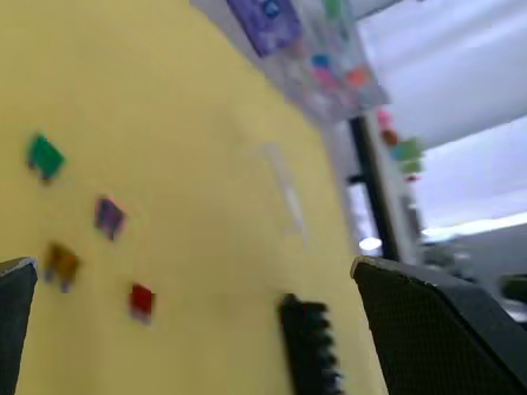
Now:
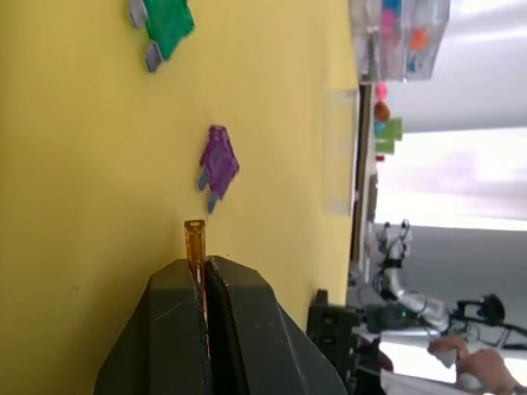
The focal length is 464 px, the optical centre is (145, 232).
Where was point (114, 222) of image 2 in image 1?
[46, 240]
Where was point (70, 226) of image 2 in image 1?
[24, 242]
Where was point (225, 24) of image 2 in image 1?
[106, 142]
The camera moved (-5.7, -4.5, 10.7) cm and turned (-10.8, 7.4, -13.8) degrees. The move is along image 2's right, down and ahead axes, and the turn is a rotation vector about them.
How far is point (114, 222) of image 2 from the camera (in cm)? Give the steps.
Match in image 1: (46, 240)
Lens distortion: small
With the camera's turn undone = (46, 240) rotated by (10.8, -7.4, 13.8) degrees = (-9, 118)
Disparity in x = -9 - 114 = -123 px
Pixels from centre = -9 - 145 = -154 px
Depth = (focal length * move right - pixels from centre * move ahead) / disparity = (464 * (-5.7) - (-154) * 10.7) / (-123) = (-2644.8 - (-1647.8)) / (-123) = -997 / (-123) = 8.1 cm
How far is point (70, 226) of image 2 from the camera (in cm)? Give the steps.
Match in image 1: (24, 242)
Lens distortion: small
With the camera's turn undone = (24, 242) rotated by (10.8, -7.4, 13.8) degrees = (-33, 114)
Disparity in y = 114 - 226 = -112 px
Pixels from centre = 114 - 232 = -118 px
Depth = (focal length * move down - pixels from centre * move ahead) / disparity = (464 * (-4.5) - (-118) * 10.7) / (-112) = (-2088 - (-1262.6)) / (-112) = -825.4 / (-112) = 7.4 cm
